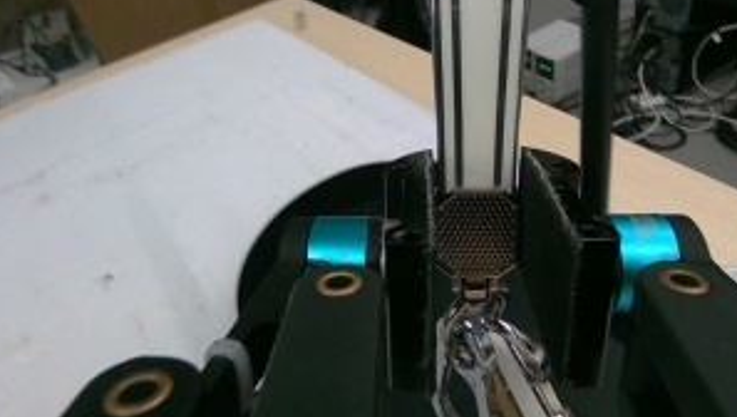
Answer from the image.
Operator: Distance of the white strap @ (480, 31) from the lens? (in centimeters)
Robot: 7.6 centimeters
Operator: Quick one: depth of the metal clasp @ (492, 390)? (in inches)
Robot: 3.7 inches
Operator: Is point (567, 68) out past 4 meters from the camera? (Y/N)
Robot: N
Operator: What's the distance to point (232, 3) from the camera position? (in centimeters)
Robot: 194.0 centimeters
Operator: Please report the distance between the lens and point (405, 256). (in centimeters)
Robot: 7.3 centimeters
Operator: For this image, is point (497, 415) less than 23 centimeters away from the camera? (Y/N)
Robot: Y
